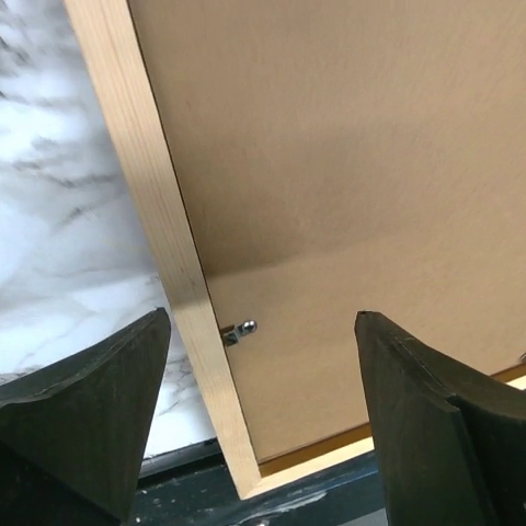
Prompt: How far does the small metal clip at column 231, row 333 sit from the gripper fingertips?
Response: 4.3 cm

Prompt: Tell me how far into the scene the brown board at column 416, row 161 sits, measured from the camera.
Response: 17.7 cm

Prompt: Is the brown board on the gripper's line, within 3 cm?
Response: no

